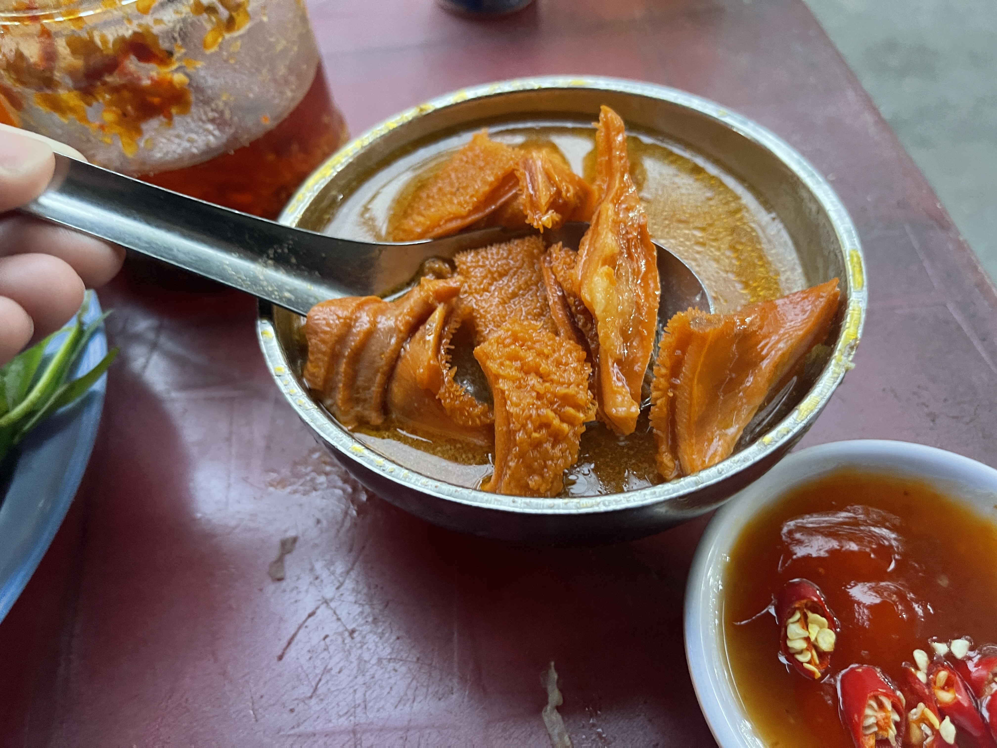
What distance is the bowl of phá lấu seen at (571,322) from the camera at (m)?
approx. 0.164 m
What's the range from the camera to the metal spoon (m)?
approx. 0.174 m
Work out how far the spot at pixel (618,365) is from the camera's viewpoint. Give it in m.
approx. 0.158 m
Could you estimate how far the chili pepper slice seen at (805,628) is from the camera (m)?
approx. 0.148 m
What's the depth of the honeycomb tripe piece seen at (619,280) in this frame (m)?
approx. 0.163 m
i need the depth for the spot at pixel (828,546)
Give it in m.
approx. 0.158 m
